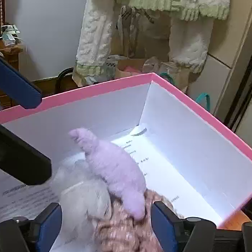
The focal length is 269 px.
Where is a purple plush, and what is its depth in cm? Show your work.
Pixel: (113, 168)
Edges: (81, 127), (145, 204)
Size in pixels = sqrt((145 - 81)**2 + (204 - 127)**2) = 100 px
Physical size ~ 9.8 cm
Distance = focal length * physical size / size in pixels = 269 * 9.8 / 100 = 26.4 cm
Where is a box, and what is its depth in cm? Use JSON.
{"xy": [74, 95], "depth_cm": 29.1}
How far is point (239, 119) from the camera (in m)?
0.98
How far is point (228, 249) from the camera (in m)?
0.09
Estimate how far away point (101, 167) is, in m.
0.27
